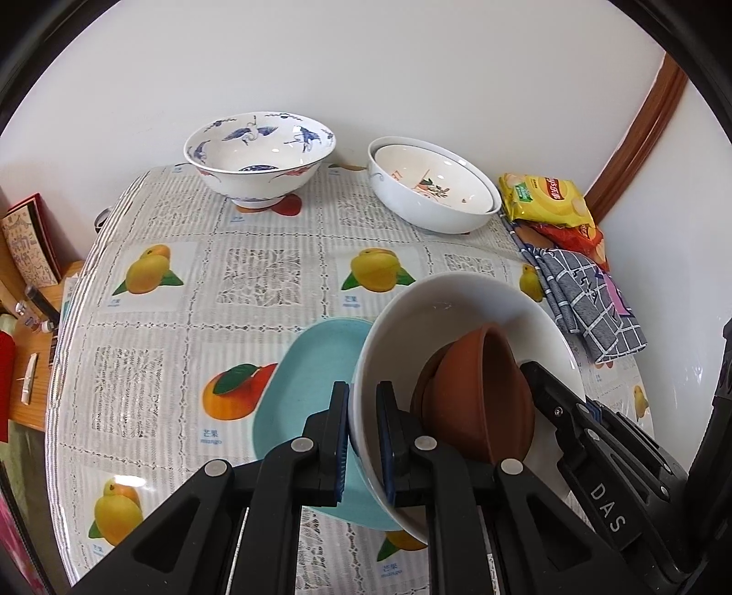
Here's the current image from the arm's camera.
Pixel [433, 251] and the table at [182, 320] are 283 mm apart.
Seen from the camera, the table at [182, 320] lies at a depth of 217 mm.
Measured from the camera, pixel [593, 259] is 409 mm away.
Looking at pixel [131, 282] and pixel [460, 206], the camera sits closer to pixel [131, 282].
A straight line from pixel [552, 378] to pixel [460, 206] would be 340 mm long.
The real-world distance between pixel [158, 342] and pixel [243, 272] is approximately 108 mm.
